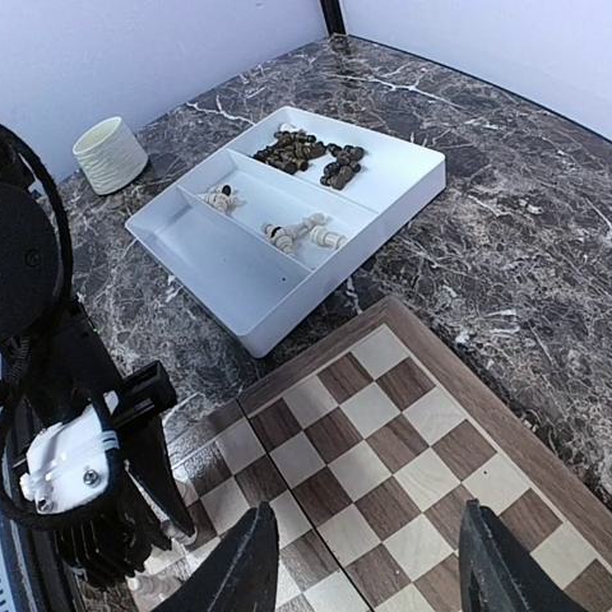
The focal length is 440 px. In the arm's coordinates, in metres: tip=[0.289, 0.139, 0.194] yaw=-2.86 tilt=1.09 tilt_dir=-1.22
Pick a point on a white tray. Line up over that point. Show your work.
White tray: pixel (200, 255)
Where the gripper would land: (409, 563)
Error right in the image: about -0.205 m
Error up in the image: about 0.295 m
Image right, in the arm's axes = (cos(yaw), sin(yaw)) = (cos(-2.86), sin(-2.86)) = (-0.961, -0.278)
Image up, in the arm's axes = (-sin(yaw), cos(yaw)) = (0.278, -0.961)
Move = error right * image right + error up * image up = -0.205 * (-0.961, -0.278) + 0.295 * (0.278, -0.961) = (0.279, -0.227) m
Target = tip + move = (0.289, 0.139) + (0.279, -0.227) = (0.568, -0.088) m
Length of the move = sqrt(0.279^2 + (-0.227)^2) = 0.360 m
Lined up to begin with (within 0.02 m)? 0.360 >= 0.02, so no
